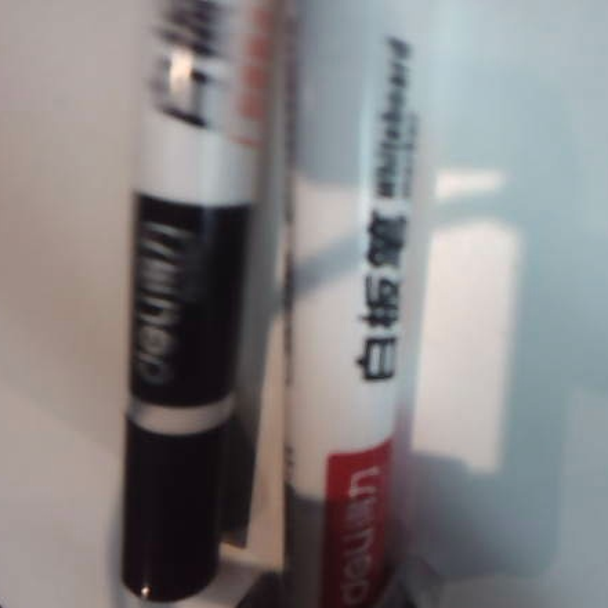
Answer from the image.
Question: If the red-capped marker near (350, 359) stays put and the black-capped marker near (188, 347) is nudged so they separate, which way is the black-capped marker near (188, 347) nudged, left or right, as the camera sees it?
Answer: left

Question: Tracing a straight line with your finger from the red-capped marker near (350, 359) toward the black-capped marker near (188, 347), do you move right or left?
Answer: left

